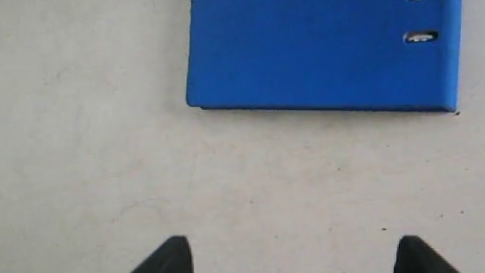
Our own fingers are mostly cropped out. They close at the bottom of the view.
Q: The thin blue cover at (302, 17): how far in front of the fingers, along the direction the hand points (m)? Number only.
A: 0.147
